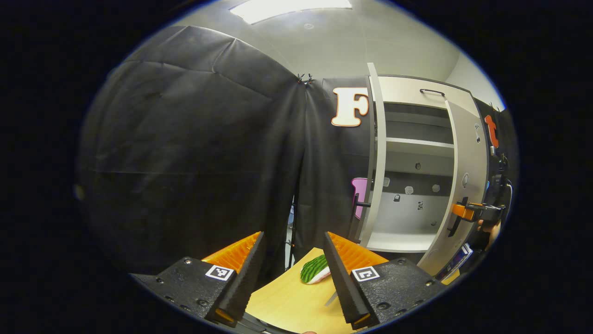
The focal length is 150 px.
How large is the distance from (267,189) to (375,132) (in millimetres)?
459

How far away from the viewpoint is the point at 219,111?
364mm

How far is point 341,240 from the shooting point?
116 millimetres

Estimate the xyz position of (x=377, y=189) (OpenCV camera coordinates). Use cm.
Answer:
(13.2, 3.7, 21.1)

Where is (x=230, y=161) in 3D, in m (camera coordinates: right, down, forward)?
(-0.203, -0.027, 0.425)

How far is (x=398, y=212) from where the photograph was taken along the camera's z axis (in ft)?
1.951

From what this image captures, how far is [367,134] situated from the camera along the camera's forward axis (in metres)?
0.704

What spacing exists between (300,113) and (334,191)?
55.3 cm

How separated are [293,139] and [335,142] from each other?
0.243 metres

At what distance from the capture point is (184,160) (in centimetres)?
29.3

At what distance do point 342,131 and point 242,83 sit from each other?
592mm

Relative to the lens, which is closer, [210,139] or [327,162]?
[210,139]

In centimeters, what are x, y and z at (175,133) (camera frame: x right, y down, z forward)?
(-28.8, -9.7, 26.0)

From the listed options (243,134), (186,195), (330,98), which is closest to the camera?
(186,195)

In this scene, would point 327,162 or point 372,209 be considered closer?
point 372,209

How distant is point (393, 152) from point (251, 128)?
65.8 centimetres

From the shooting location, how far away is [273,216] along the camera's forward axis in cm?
66.0

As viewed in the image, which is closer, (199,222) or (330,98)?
(199,222)

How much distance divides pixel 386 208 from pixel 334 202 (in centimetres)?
30.7

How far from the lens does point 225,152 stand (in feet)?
1.334

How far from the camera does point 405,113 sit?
0.453 metres

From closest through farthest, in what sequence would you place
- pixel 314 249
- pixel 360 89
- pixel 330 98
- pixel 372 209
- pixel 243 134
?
pixel 372 209 < pixel 243 134 < pixel 360 89 < pixel 330 98 < pixel 314 249

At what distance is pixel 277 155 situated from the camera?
62.5cm
